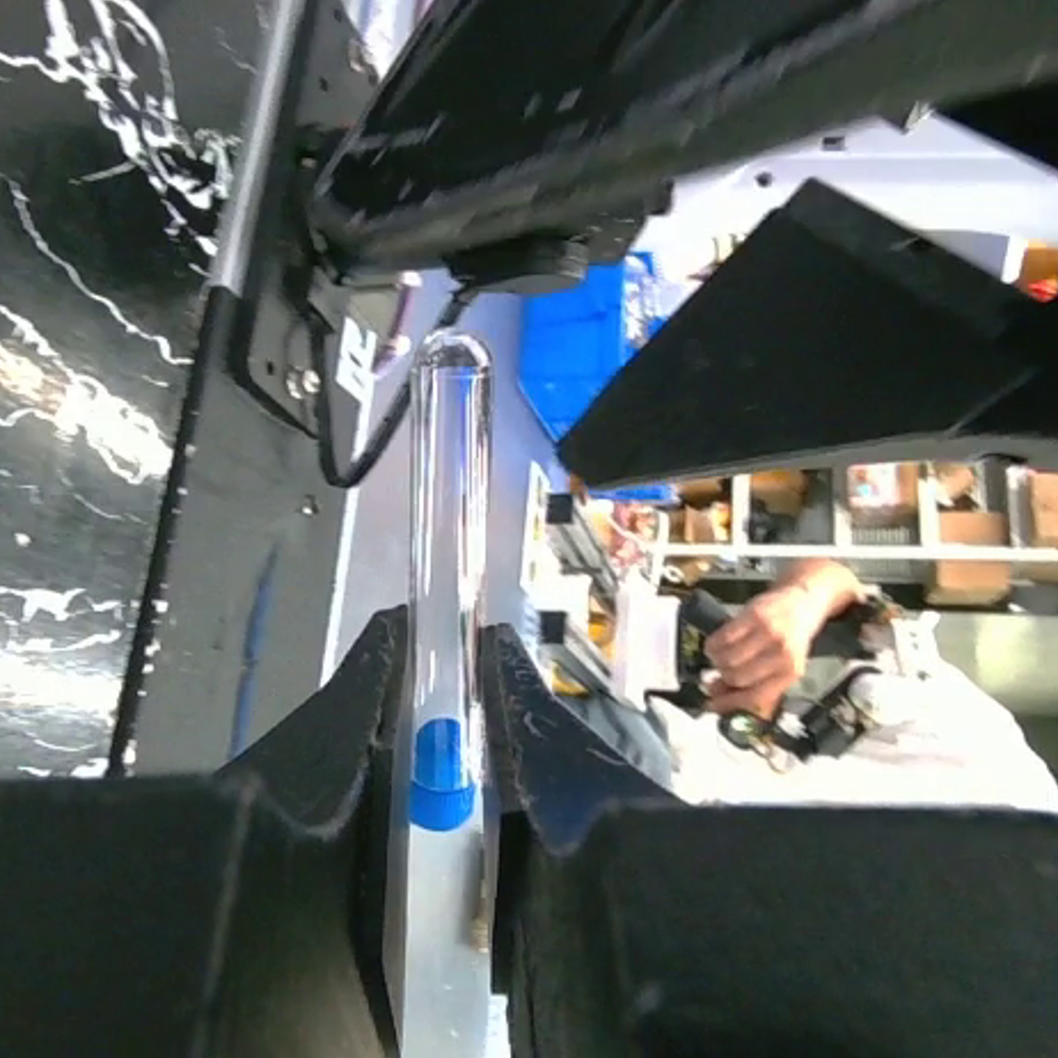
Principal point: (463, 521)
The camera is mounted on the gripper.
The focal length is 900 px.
What is the position of the blue-capped test tube expressed in the camera frame? Axes: x forward, y left, z up. Answer in centimetres. Answer: (13.1, 0.2, 2.1)
